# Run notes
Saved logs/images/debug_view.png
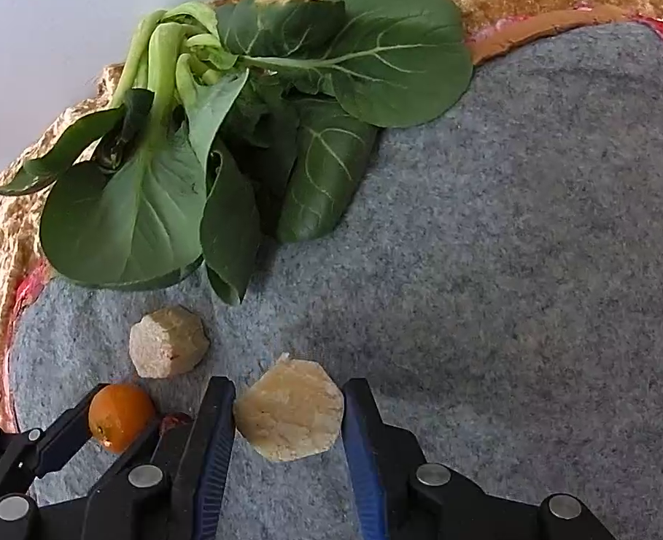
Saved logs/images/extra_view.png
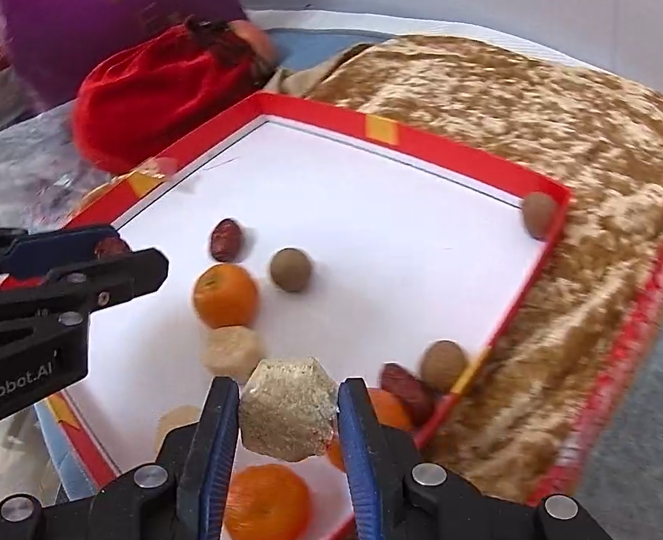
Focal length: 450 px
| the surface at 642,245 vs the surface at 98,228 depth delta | 2.7 cm |
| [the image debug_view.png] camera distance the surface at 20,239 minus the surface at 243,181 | 11.5 cm |
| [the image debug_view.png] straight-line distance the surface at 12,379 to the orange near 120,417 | 12.4 cm |
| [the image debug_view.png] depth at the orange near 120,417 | 17.5 cm |
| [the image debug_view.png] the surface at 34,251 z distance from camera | 25.6 cm |
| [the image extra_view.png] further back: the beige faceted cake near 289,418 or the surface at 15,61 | the surface at 15,61 |
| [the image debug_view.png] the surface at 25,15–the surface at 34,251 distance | 16.1 cm |
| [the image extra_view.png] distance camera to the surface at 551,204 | 22.2 cm |
